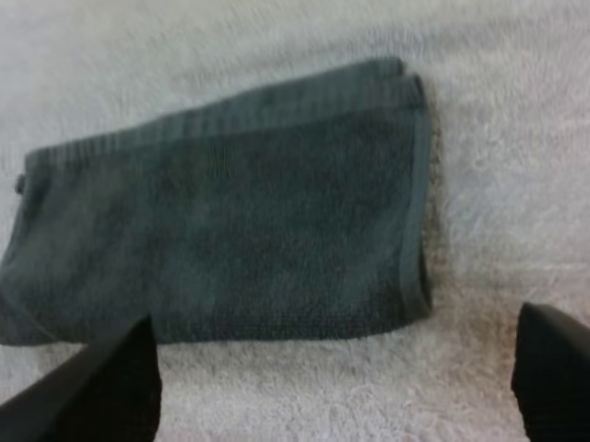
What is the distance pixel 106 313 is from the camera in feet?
1.061

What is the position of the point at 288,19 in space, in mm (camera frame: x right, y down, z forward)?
(-8, -129, 346)

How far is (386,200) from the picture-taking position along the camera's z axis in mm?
276

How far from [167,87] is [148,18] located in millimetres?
64

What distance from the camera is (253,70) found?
350 millimetres

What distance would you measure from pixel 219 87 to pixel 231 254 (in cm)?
11.9

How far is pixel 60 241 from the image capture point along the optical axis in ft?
1.179

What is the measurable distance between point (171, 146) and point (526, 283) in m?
0.217

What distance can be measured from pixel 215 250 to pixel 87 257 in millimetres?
90

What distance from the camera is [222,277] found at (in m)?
0.301

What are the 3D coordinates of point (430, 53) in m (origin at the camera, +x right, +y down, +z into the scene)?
(0.068, -0.092, 0.295)

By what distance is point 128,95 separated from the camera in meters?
0.398

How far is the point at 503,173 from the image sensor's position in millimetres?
263

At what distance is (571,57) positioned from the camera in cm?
26.1

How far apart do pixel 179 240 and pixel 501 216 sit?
0.173 metres

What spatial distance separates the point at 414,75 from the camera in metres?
0.290

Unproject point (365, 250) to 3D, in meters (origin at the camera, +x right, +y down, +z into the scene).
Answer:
(0.031, 0.010, 0.271)

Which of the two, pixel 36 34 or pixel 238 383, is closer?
pixel 238 383

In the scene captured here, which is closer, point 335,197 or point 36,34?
point 335,197

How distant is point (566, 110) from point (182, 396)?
24.7 cm

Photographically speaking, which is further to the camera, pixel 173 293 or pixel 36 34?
pixel 36 34
